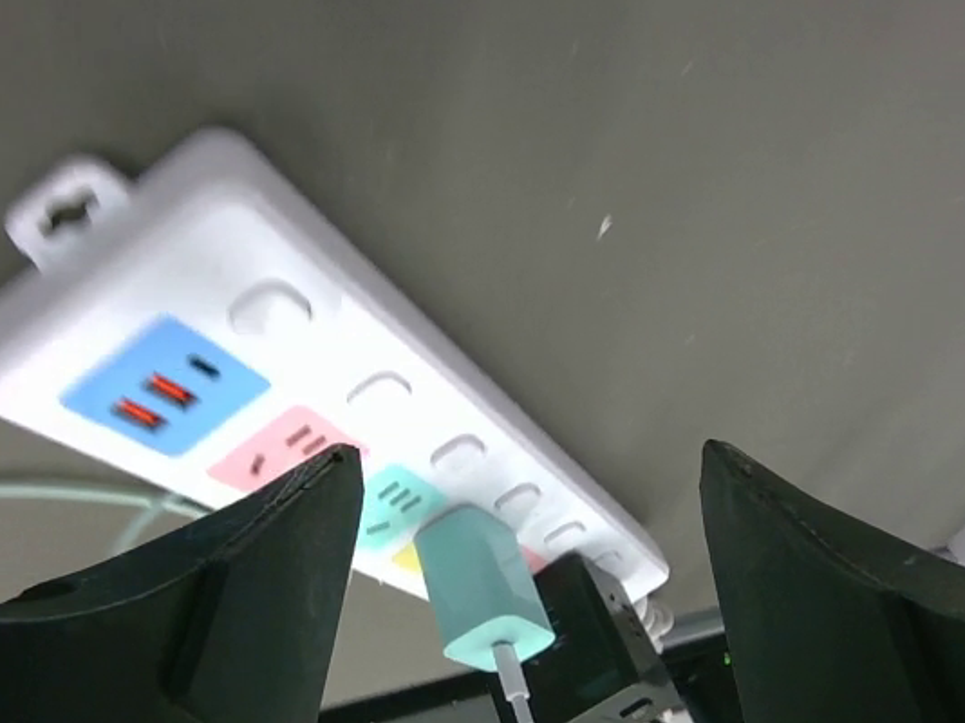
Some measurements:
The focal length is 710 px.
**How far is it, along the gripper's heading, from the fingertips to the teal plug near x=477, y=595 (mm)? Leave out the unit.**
7

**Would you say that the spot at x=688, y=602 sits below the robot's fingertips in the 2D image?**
yes

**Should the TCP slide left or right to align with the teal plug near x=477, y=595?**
left

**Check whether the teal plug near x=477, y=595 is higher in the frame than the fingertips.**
no

